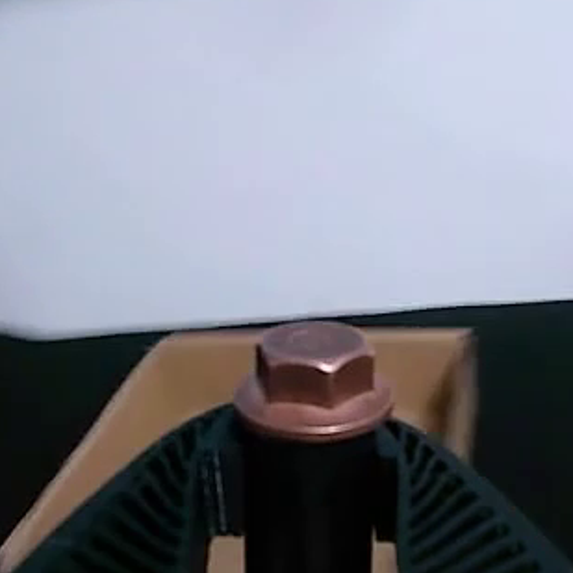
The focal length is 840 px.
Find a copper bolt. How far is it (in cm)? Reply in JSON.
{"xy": [314, 390], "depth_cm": 11.4}
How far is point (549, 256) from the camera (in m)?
0.465
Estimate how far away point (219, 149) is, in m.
0.455
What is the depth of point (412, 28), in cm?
41.8
